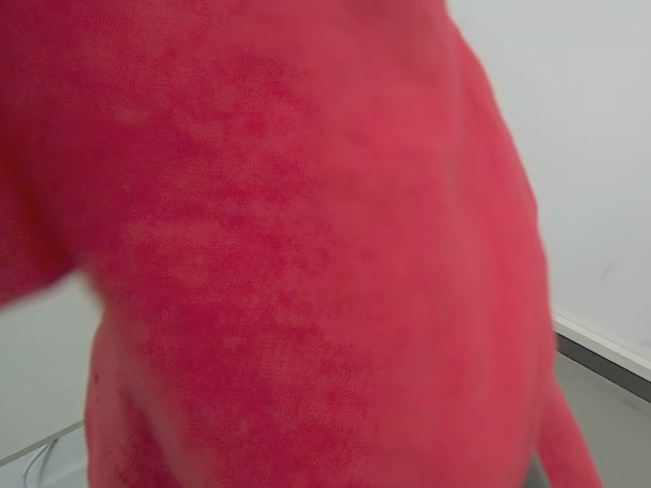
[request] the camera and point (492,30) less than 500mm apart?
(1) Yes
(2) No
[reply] (2)
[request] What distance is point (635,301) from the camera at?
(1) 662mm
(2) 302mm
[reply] (1)
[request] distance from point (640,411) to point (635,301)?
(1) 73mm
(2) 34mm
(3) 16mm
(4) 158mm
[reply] (4)
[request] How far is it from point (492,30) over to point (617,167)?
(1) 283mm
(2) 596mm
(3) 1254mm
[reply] (1)
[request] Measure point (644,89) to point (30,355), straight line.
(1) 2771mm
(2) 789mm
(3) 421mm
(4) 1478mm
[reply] (2)
